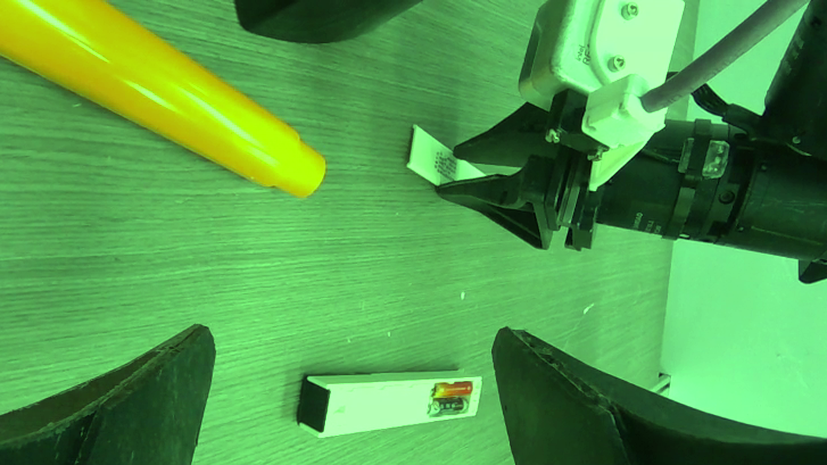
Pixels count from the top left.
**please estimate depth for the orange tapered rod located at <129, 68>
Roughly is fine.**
Roughly 7 in from the viewpoint.

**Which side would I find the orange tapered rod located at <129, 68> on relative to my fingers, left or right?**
I'm going with left.

